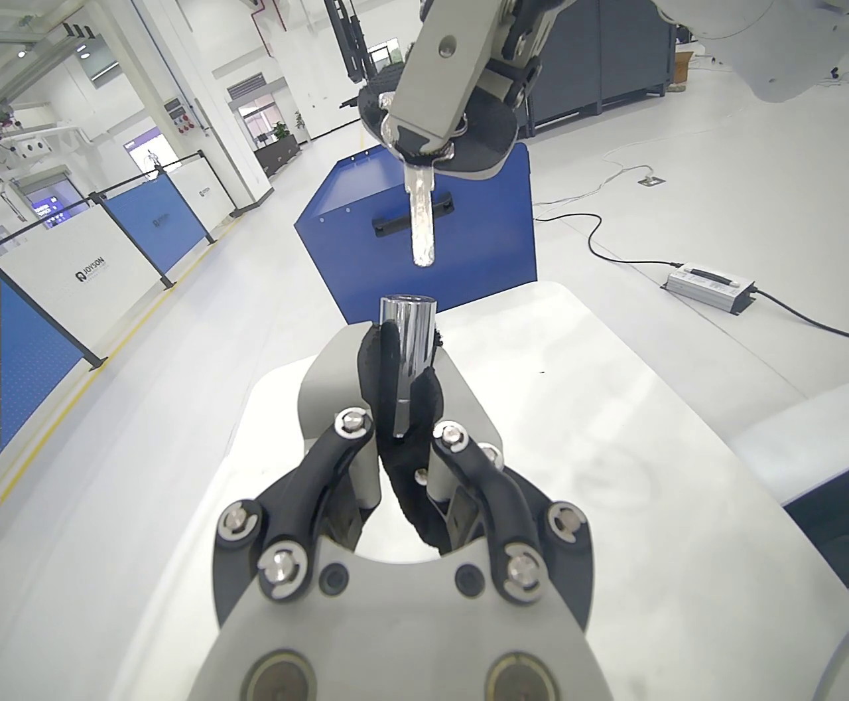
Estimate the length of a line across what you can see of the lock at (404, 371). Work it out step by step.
Actual size ≈ 5.2 cm
Edge pixels: (400, 437), (409, 294)
Size in the image = √((409 − 400)² + (437 − 294)²) = 143 px
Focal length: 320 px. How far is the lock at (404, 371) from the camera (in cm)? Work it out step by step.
Distance = focal length × actual size ÷ size in the image = 320 × 5.2 ÷ 143 = 11.6 cm
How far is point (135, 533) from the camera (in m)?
1.215
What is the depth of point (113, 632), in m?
0.928
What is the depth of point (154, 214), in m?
3.790
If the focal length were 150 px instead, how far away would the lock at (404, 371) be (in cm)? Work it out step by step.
Distance = focal length × actual size ÷ size in the image = 150 × 5.2 ÷ 143 = 5.5 cm
